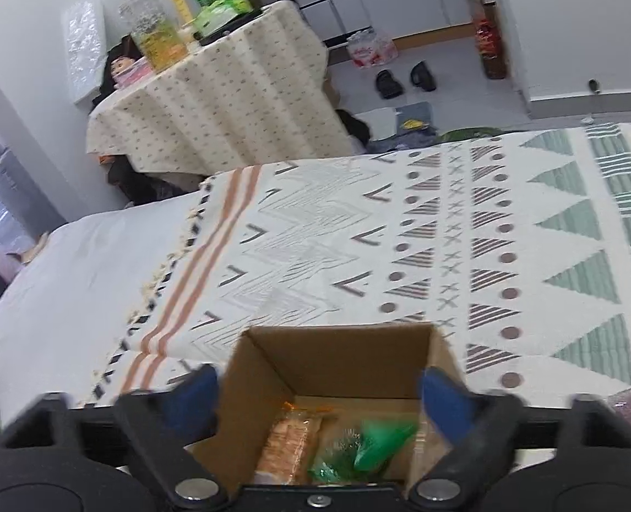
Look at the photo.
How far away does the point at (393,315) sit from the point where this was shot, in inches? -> About 15.4 in
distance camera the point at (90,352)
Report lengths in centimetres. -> About 56.3 cm
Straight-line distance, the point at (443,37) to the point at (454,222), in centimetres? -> About 231.2 cm
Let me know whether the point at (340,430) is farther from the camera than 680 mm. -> No
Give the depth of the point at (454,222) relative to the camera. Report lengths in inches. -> About 18.0 in
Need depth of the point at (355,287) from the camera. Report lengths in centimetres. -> About 44.7 cm
